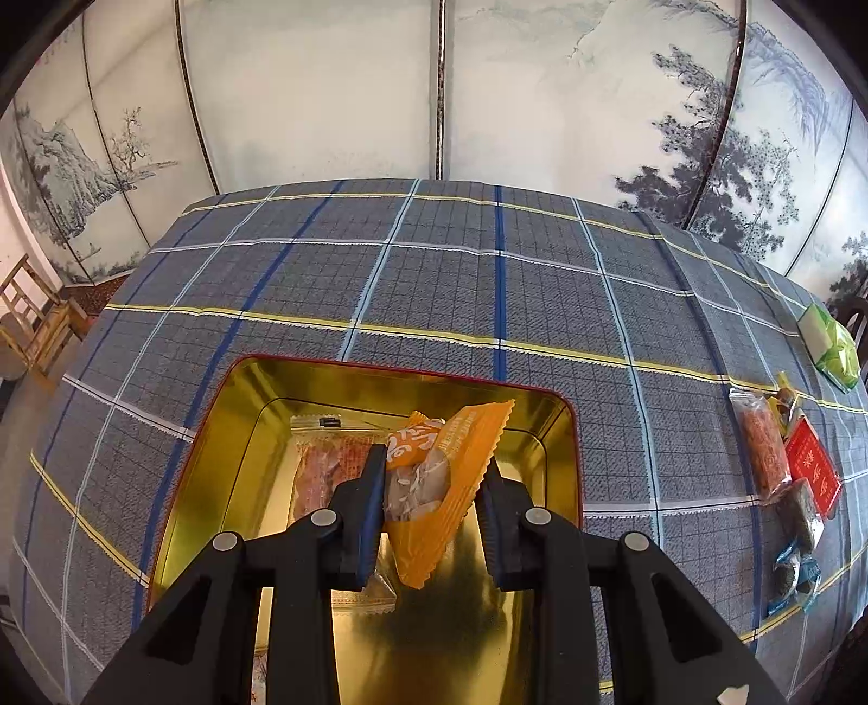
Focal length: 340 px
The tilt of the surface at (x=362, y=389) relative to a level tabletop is 84°.
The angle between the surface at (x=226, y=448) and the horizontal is 89°.
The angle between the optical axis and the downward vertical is 38°.
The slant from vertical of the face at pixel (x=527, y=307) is 90°.
